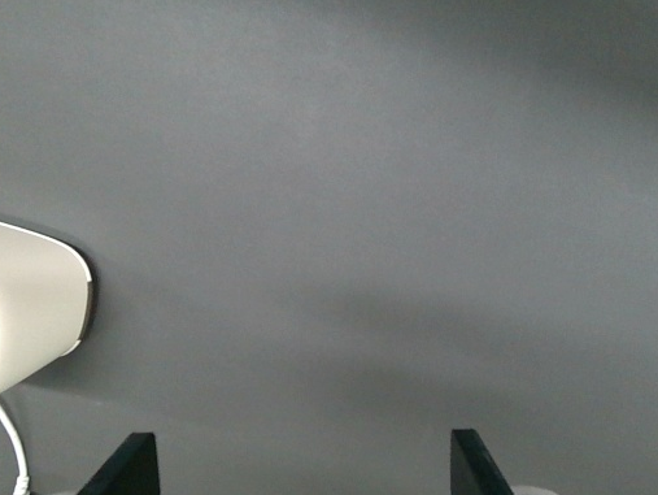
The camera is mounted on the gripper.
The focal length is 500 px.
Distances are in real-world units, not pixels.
| direct distance pixel (169, 177)–pixel (219, 334) | 18.0 centimetres |
| estimated depth of pixel (123, 256) | 55.6 centimetres |
| pixel (169, 177) distance to camera | 54.0 centimetres |
| distance from camera to pixel (219, 334) | 56.5 centimetres |
| pixel (109, 8)–pixel (122, 228) distance | 22.1 centimetres |
| pixel (191, 113) depth value | 52.8 centimetres |
| 3D distance between pixel (123, 256) and pixel (191, 113) | 17.2 centimetres |
